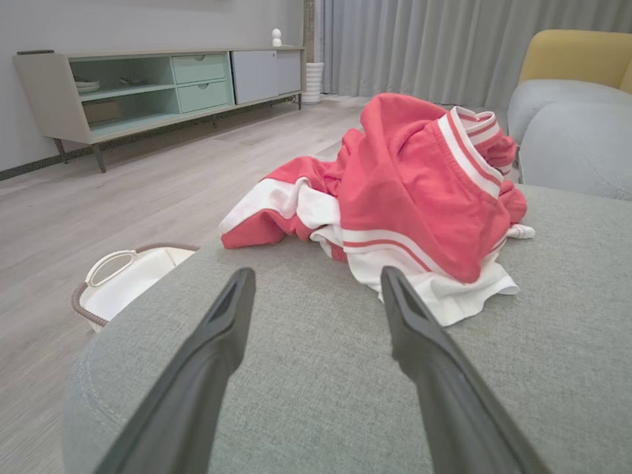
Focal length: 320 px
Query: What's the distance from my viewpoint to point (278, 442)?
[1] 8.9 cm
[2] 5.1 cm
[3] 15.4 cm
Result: 3
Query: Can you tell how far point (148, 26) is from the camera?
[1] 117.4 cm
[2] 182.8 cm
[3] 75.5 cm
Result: 2
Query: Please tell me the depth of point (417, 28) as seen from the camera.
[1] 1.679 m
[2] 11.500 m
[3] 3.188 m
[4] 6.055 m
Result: 3
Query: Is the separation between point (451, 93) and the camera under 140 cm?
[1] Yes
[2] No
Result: 2
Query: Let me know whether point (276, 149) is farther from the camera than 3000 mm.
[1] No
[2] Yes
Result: 1
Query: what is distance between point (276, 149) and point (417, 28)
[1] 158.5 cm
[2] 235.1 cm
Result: 2
